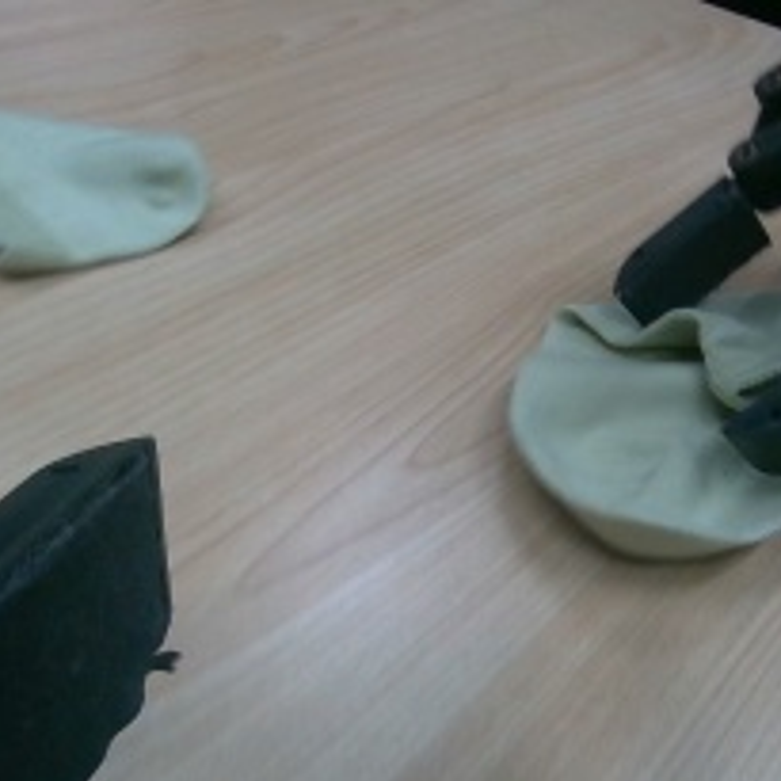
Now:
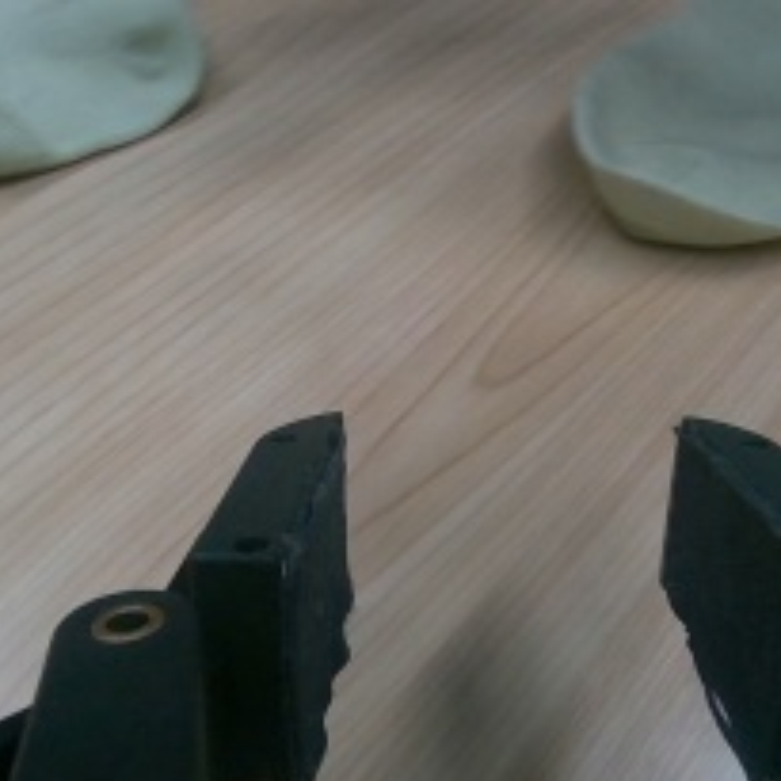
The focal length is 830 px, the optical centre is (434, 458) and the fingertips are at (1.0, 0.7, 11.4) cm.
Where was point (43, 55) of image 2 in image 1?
[74, 182]
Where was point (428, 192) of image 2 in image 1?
[387, 313]
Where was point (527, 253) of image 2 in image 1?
[464, 367]
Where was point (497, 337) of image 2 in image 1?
[429, 430]
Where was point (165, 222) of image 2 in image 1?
[159, 318]
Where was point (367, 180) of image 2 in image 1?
[336, 300]
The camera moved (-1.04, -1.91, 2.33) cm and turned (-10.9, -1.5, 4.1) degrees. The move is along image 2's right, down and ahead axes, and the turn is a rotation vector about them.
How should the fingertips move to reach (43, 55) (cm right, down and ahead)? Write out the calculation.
Same point in image 1: (74, 182)
Lens distortion: small
Corrected for the turn = (74, 182) rotated by (10.9, 1.5, -4.1) degrees = (45, 26)
Shift in y = 26 − 55 = -29 px
Pixels from centre = 26 − 458 = -432 px
Depth = (focal length × move down − pixels from centre × move ahead) ÷ shift = (830 × (-1.91) − (-432) × 2.33) ÷ (-29) = (-1585.3 − (-1006.56)) ÷ (-29) = -578.74 ÷ (-29) = 20.0 cm
Right of the camera = (x − centre x) × depth ÷ focal length = (43 − 434) × 20.0 ÷ 830 = -9.4 cm
Down from the camera = (y − centre y) × depth ÷ focal length = (55 − 458) × 20.0 ÷ 830 = -9.7 cm
From the fingertips = (right, down, depth) − fingertips = (-9.4, -9.7, 20.0) − (1.0, 0.7, 11.4) = (-10.4, -10.4, 8.6) cm
Between the fingers? no
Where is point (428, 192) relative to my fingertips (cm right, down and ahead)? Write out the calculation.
Same point in image 1: (387, 313)
Lens distortion: small
Corrected for the turn = (387, 313) rotated by (10.9, 1.5, -4.1) degrees = (390, 146)
Shift in y = 146 − 192 = -46 px
Pixels from centre = 146 − 458 = -312 px
Depth = (focal length × move down − pixels from centre × move ahead) ÷ shift = (830 × (-1.91) − (-312) × 2.33) ÷ (-46) = (-1585.3 − (-726.96)) ÷ (-46) = -858.34 ÷ (-46) = 18.7 cm
Right of the camera = (x − centre x) × depth ÷ focal length = (428 − 434) × 18.7 ÷ 830 = -0.1 cm
Down from the camera = (y − centre y) × depth ÷ focal length = (192 − 458) × 18.7 ÷ 830 = -6.0 cm
From the fingertips = (right, down, depth) − fingertips = (-0.1, -6.0, 18.7) − (1.0, 0.7, 11.4) = (-1.1, -6.7, 7.3) cm
Between the fingers? no
